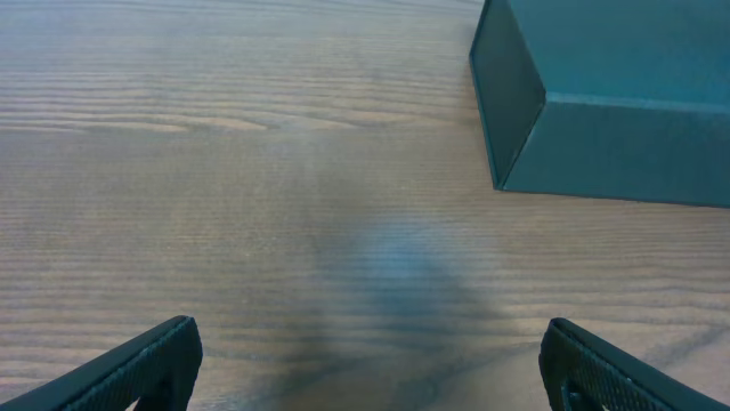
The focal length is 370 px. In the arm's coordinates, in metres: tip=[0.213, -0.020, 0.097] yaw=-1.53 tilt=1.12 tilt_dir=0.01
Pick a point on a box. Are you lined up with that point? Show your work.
Box: at (601, 72)
Spot straight below the gripper: (350, 409)
Gap right in the image ≈ 0.139 m
Gap up in the image ≈ 0.163 m
Image right, in the arm's axes = (cos(yaw), sin(yaw)) = (cos(-1.53), sin(-1.53)) = (0.041, -0.999)
Image up, in the arm's axes = (-sin(yaw), cos(yaw)) = (0.999, 0.041)
Move = gap right × image right + gap up × image up = 0.139 × (0.041, -0.999) + 0.163 × (0.999, 0.041) = (0.169, -0.132) m
Target = tip + move = (0.213, -0.020) + (0.169, -0.132) = (0.382, -0.152) m
Length of the move = √(0.169² + (-0.132)²) = 0.214 m
Lined up (within 0.02 m)? 0.214 ≥ 0.02, so no
